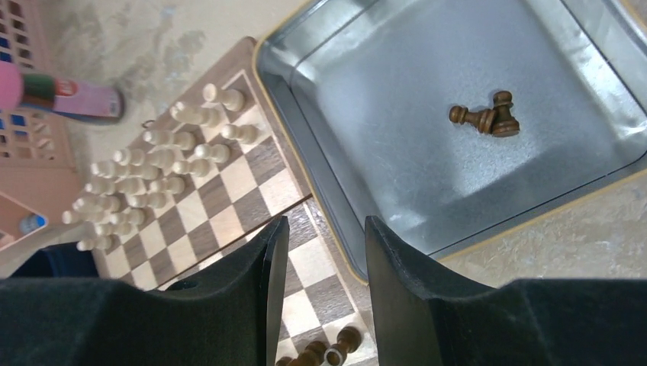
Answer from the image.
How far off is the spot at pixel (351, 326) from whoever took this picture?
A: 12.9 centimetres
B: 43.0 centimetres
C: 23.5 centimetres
C
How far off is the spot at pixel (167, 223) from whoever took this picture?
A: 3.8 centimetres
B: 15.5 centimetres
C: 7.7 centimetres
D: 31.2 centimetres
D
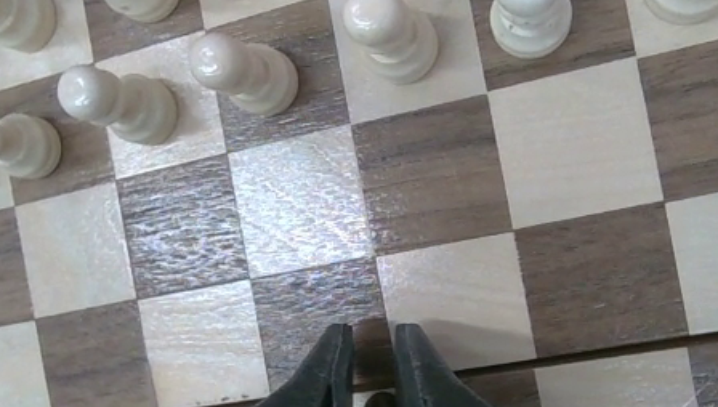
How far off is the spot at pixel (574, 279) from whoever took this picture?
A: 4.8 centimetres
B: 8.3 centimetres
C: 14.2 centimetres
C
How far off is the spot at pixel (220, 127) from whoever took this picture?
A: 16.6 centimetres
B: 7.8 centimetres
A
